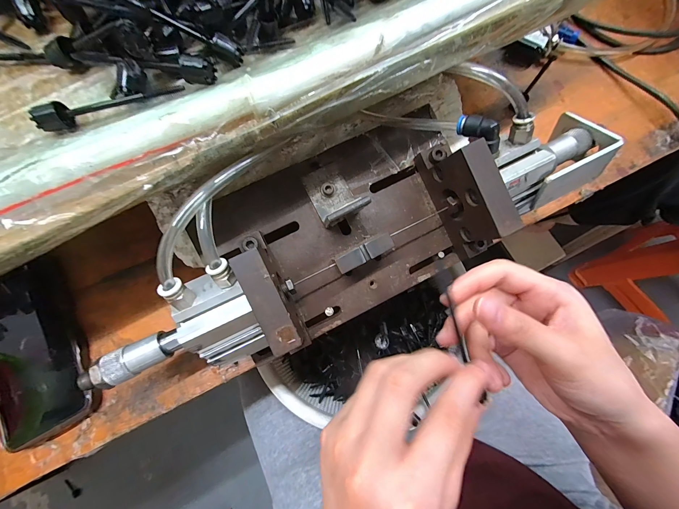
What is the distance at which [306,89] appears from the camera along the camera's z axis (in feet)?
0.576

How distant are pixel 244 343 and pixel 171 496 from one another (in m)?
1.000

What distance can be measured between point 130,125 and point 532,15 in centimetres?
28.0

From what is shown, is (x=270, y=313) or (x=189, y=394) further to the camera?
(x=189, y=394)

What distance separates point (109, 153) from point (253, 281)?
10.7cm

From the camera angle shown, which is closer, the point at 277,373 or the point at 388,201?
the point at 388,201

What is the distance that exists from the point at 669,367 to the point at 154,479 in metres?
1.280

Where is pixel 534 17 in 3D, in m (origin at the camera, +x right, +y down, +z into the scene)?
(0.143, -0.174, 0.211)

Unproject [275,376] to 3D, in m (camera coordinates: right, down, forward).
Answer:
(-0.098, 0.185, 0.436)

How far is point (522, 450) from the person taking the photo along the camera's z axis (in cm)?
35.4

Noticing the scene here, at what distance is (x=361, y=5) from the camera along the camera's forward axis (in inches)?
8.25

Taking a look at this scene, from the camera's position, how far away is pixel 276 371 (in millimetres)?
444

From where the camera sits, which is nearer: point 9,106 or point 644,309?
point 9,106

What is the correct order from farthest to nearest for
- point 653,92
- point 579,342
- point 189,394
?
point 653,92, point 189,394, point 579,342

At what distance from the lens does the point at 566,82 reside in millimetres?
348

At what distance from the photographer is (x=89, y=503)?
2.784ft

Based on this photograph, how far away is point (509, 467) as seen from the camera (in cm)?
32.9

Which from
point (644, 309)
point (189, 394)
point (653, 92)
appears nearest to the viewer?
point (189, 394)

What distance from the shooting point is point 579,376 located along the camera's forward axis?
0.156m

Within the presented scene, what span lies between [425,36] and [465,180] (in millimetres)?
98

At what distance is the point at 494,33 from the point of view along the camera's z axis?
20.5 centimetres

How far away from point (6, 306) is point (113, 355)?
1.109 ft

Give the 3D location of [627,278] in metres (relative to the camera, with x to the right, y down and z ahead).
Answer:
(0.855, 0.071, 0.850)
